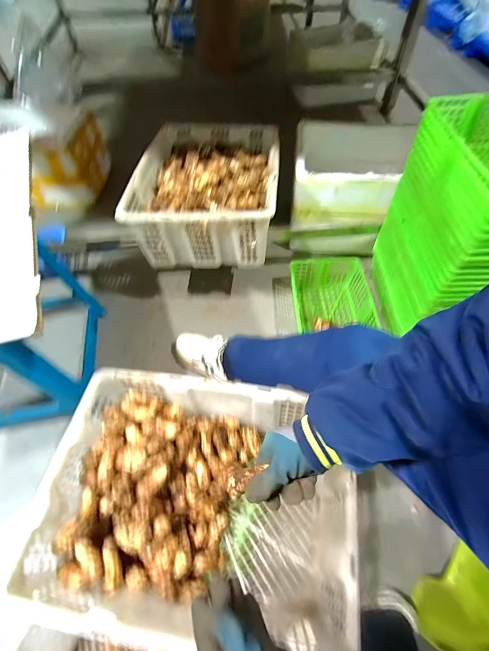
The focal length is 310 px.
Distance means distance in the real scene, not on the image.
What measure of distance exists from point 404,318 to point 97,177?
1.18 metres

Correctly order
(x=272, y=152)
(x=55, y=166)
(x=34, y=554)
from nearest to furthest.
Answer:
(x=34, y=554), (x=272, y=152), (x=55, y=166)

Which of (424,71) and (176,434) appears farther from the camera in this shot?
(424,71)

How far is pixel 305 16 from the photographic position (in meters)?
1.75

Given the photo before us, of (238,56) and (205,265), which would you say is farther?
(238,56)

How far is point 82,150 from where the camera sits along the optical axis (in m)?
1.13

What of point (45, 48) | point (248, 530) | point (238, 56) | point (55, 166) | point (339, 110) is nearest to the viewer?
point (248, 530)

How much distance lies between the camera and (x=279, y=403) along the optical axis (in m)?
0.55

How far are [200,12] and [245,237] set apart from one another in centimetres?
169.6

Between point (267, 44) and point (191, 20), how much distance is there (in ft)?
1.41

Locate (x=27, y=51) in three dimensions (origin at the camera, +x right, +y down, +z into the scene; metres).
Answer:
(-0.788, -1.002, 1.207)

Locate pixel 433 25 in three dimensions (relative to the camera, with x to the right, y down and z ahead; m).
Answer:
(1.164, -1.835, 1.907)

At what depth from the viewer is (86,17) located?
5.751 ft

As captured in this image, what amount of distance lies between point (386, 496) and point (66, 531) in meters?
0.64

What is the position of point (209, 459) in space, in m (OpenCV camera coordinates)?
(-0.066, 0.262, 0.605)

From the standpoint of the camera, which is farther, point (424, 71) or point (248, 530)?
point (424, 71)

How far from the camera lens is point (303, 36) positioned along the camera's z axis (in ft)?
4.39

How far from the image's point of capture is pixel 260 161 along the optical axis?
0.86 metres

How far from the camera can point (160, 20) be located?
1.77m

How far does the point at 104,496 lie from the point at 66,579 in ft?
0.42

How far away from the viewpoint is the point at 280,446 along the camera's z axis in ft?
1.23

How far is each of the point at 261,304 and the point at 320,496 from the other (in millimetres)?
582

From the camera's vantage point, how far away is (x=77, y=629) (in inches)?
15.34
